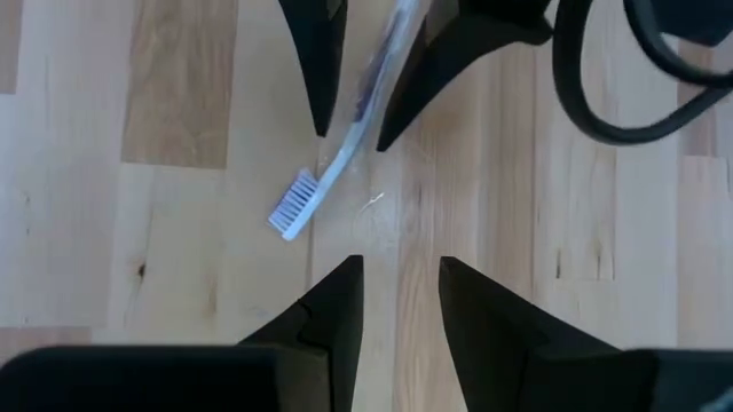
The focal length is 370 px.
depth of the surface at 506,230
=> about 20 centimetres
depth of the surface at 75,193
=> about 16 centimetres
depth of the surface at 594,189
=> about 22 centimetres
depth of the surface at 313,72
=> about 13 centimetres
